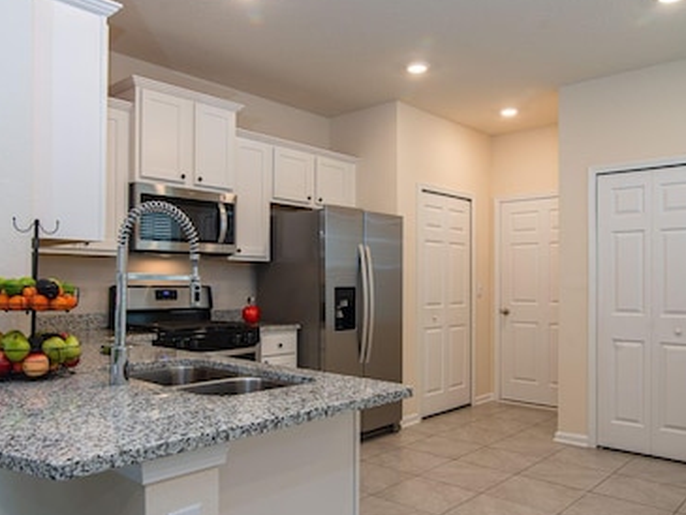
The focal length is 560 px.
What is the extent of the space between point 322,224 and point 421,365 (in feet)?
5.55

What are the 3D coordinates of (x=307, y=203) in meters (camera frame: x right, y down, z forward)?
(-0.29, -0.43, 4.61)

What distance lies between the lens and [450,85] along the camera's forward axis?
4.45m

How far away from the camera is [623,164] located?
4096mm

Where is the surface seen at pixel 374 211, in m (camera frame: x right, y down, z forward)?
(0.28, -0.39, 4.90)

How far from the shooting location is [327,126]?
540 cm

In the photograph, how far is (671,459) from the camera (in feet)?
12.6

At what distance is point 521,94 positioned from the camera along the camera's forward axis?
15.2 feet

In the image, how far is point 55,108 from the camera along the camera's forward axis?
2.12 m

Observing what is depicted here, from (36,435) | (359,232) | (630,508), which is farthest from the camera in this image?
(359,232)

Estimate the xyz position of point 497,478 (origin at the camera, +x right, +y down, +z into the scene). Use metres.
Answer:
(0.96, 1.38, 3.46)

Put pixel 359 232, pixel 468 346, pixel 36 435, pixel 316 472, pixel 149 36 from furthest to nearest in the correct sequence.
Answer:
pixel 468 346 > pixel 359 232 > pixel 149 36 > pixel 316 472 > pixel 36 435

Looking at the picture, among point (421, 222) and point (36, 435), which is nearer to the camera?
point (36, 435)

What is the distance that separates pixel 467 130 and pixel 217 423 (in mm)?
5021

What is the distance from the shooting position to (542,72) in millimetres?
4159

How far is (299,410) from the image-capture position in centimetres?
127

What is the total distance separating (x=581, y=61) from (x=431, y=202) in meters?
1.71

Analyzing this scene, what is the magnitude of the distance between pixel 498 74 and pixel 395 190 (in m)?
1.20

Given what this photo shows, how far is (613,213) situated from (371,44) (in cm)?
213

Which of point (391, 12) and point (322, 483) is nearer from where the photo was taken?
point (322, 483)

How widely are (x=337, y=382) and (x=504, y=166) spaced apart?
4742 mm

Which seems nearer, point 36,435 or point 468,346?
point 36,435

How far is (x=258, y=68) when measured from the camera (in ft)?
13.6
